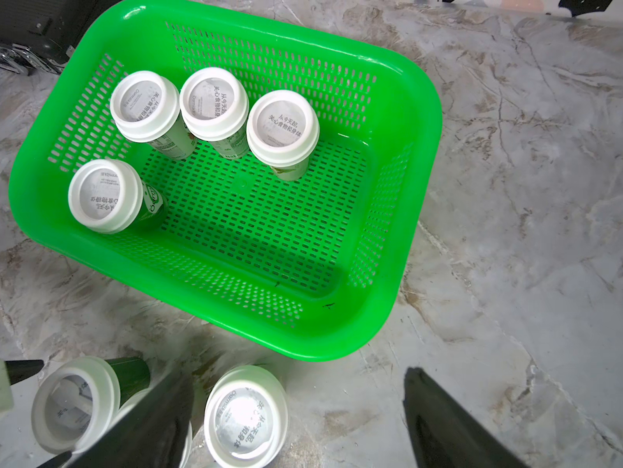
depth to the green basket at column 425, row 129 (m) ... 0.232
which nearer pixel column 344, row 201 vs pixel column 300, row 160 ... pixel column 300, row 160
distance between pixel column 596, row 80 and the green basket at column 425, row 129 (m) ... 0.289
pixel column 80, row 206 depth (m) ... 0.245
distance camera to pixel column 60, row 391 (m) ... 0.220
real distance pixel column 211, row 369 to pixel column 344, row 201 (m) ... 0.237
pixel column 596, row 80 depth value (m) ... 0.340
depth of pixel column 19, row 199 (m) ... 0.230
